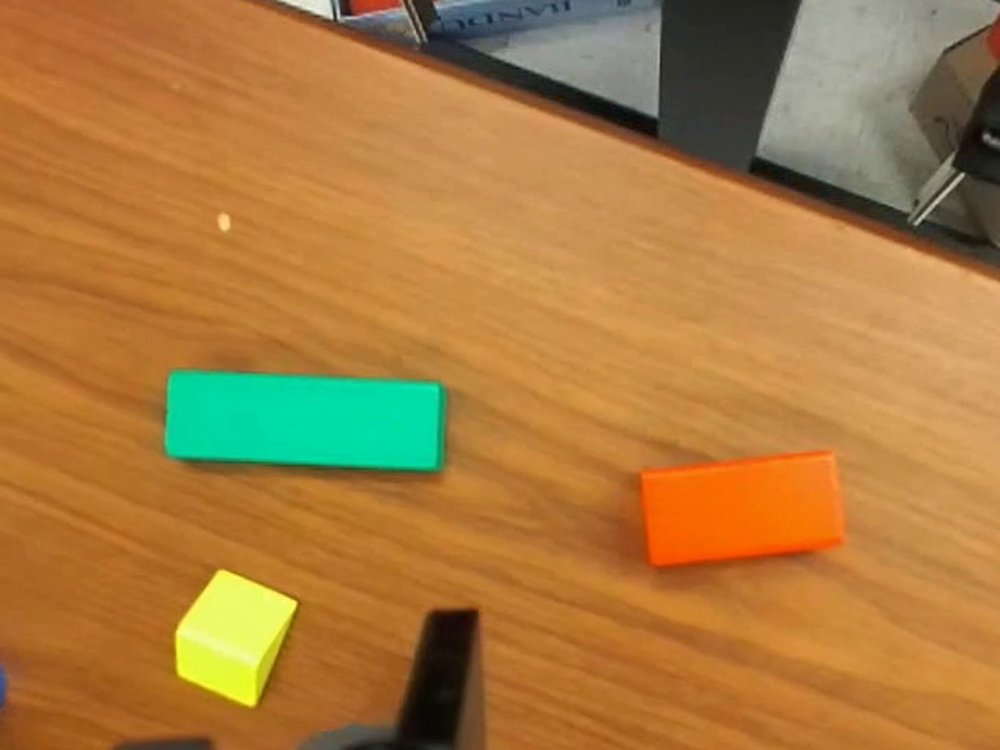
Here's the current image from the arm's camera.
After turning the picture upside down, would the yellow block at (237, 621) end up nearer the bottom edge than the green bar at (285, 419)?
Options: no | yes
no
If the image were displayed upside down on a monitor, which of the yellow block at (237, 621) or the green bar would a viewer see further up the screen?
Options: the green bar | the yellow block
the yellow block
